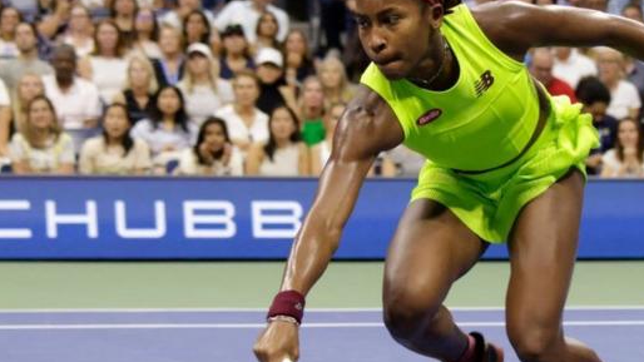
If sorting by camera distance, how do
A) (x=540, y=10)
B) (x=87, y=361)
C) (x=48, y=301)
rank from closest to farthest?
1. (x=540, y=10)
2. (x=87, y=361)
3. (x=48, y=301)

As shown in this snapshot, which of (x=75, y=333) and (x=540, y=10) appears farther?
(x=75, y=333)

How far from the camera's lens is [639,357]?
7.81 m

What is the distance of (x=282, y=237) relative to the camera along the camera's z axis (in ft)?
37.6

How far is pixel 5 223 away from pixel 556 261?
21.0 ft

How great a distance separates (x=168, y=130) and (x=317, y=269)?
25.0 feet

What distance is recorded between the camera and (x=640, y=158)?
12131 mm

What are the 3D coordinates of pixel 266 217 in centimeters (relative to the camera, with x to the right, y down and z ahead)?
(-41, 27, 1148)

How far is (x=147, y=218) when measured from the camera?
11.4 meters

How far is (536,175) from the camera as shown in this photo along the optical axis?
232 inches

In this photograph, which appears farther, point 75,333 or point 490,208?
point 75,333

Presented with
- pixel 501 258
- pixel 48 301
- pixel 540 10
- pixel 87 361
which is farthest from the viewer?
pixel 501 258

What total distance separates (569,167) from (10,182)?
20.3ft

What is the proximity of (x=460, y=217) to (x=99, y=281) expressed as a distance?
16.8ft

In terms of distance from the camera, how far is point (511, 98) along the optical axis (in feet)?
18.7

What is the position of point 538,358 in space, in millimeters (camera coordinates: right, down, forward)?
(783, 644, 5661)

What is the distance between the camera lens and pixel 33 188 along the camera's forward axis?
11.3 m

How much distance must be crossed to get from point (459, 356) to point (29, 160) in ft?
20.3

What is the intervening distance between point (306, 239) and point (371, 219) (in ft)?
22.5

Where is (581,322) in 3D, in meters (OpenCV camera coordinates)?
(1.49, 0.81, 8.96)

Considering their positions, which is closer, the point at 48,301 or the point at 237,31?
the point at 48,301

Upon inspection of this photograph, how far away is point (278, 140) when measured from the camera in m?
12.0

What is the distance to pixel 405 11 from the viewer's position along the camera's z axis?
4998 millimetres
